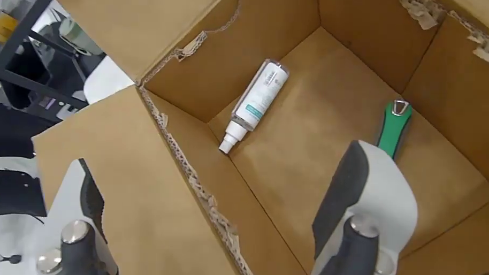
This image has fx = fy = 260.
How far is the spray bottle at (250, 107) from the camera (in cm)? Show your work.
Actual span ~ 4.0 cm
Endpoints: (239, 100), (264, 116)
Span in the image = sqrt((264 - 239)**2 + (116 - 100)**2) = 30 px
Distance = focal length * actual span / span in the image = 260 * 4.0 / 30 = 34.7 cm
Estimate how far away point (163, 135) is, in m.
0.256
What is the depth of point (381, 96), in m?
0.313
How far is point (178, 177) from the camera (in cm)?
22.9
